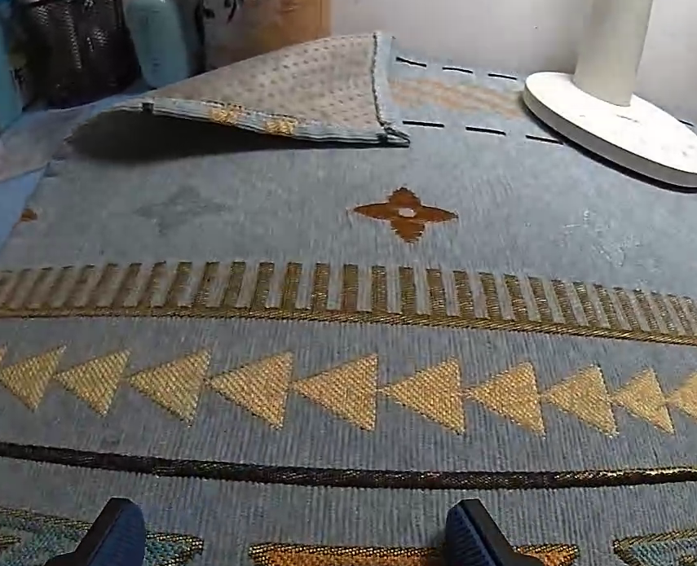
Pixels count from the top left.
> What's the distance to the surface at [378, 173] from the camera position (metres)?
That's 0.247 metres.
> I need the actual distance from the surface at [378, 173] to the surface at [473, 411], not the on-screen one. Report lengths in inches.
5.5 inches or so.
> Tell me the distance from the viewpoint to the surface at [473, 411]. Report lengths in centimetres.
The camera is 14.5 centimetres from the surface at [473, 411].
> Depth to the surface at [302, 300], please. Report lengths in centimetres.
Roughly 17.7 centimetres.
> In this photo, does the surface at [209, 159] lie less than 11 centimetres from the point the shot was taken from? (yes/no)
No
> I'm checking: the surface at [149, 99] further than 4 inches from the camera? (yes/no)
Yes
